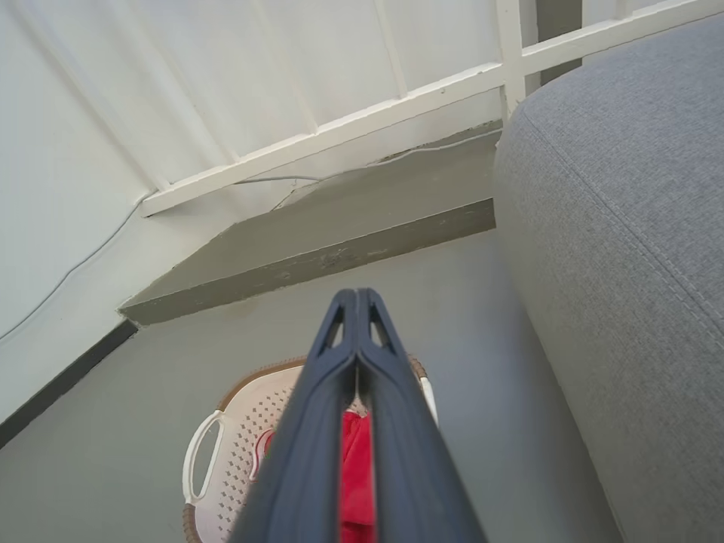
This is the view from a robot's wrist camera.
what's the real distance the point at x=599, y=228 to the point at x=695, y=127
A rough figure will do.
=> Approximately 89 millimeters.
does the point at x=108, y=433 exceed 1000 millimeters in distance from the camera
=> No.
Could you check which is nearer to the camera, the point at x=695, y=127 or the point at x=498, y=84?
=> The point at x=695, y=127.
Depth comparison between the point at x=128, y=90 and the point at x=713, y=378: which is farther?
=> The point at x=128, y=90.
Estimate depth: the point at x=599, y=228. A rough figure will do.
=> Approximately 260 millimeters.
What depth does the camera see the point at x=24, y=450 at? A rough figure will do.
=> Approximately 741 millimeters.
